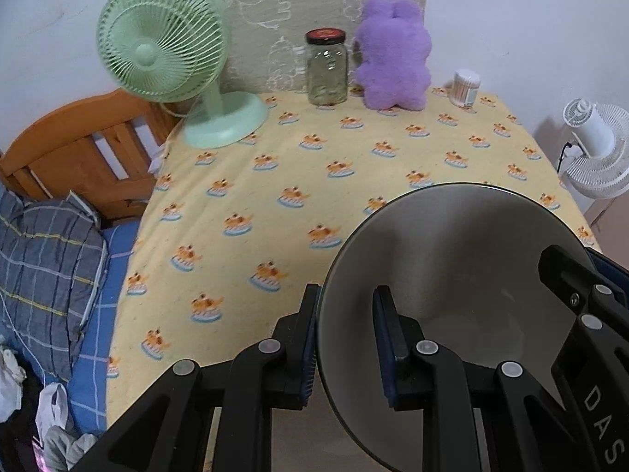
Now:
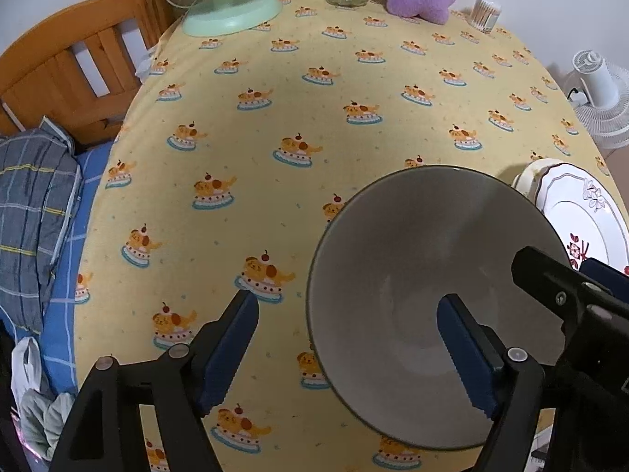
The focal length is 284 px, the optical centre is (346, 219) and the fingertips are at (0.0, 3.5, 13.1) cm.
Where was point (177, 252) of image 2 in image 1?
[183, 351]
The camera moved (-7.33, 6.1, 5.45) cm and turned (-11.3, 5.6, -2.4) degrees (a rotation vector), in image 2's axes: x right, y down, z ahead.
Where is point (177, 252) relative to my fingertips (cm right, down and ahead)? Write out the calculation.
Match in image 1: (183, 351)
Lens distortion: too large to triangulate
Estimated depth ~ 19.5 cm
Right of the camera ~ -13.4 cm
Down from the camera ~ 2.6 cm
From the fingertips = (right, down, depth) - fingertips = (-13.4, 2.6, 19.5) - (0.0, 3.5, 13.1) = (-13.4, -0.9, 6.4) cm
Between the fingers? no
